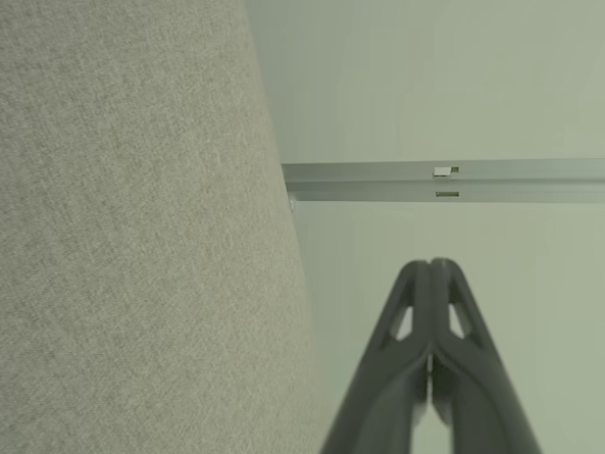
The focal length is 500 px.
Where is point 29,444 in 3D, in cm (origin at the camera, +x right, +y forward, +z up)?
(-9.1, 18.5, -7.4)

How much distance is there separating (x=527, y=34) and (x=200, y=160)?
46.0 centimetres

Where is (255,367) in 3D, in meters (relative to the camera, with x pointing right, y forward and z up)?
(-0.030, 0.346, -0.095)

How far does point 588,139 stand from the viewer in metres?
0.594

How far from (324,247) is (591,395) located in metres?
0.532

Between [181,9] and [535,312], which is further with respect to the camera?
[535,312]

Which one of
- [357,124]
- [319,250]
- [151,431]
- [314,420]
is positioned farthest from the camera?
[319,250]

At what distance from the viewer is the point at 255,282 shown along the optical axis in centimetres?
35.2

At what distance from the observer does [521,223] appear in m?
0.687

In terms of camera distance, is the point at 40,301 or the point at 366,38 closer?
the point at 40,301

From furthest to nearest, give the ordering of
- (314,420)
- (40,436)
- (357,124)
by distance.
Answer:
(357,124), (314,420), (40,436)

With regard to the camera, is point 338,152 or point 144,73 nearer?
point 144,73

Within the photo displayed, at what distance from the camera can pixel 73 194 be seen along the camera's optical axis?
207mm

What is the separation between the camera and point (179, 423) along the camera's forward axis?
0.262 metres

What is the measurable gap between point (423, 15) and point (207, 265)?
17.87 inches

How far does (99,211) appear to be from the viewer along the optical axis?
21.9 centimetres

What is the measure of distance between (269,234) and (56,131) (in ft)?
0.635

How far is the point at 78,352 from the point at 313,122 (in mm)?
563

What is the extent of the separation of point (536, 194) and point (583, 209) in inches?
2.74

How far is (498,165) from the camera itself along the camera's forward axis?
65.8cm

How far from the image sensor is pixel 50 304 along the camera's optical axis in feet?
0.641

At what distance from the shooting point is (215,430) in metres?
0.295

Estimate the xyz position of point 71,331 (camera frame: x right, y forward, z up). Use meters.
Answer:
(-0.084, 0.204, -0.039)
